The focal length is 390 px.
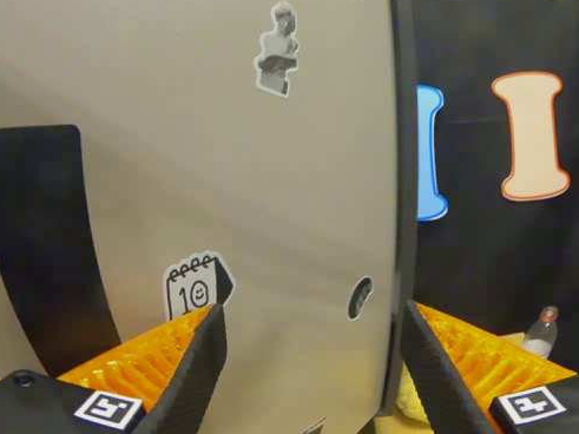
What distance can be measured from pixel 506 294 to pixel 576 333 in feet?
0.838

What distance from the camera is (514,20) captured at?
23.87 inches

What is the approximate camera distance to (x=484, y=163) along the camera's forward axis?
2.311 feet

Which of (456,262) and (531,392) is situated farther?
(456,262)

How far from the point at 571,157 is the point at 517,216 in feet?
0.620

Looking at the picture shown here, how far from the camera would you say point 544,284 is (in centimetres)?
72.7

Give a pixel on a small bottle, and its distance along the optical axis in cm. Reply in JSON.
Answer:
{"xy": [543, 331], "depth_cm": 56.3}

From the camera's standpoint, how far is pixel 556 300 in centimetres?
72.4

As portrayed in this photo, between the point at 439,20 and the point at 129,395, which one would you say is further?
the point at 439,20

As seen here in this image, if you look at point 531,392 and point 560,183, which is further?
point 560,183

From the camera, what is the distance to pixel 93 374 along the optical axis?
98 mm

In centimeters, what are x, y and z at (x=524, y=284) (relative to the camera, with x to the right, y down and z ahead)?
(51.3, 19.5, 74.1)

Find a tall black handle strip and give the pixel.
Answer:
(43, 236)

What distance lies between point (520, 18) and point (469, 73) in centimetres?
19.8

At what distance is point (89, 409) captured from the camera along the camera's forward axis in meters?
0.073

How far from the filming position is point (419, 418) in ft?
1.750

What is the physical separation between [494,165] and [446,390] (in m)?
0.728

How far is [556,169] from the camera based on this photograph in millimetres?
663

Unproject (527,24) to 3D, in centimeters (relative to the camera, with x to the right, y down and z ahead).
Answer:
(50.2, -44.6, 60.0)
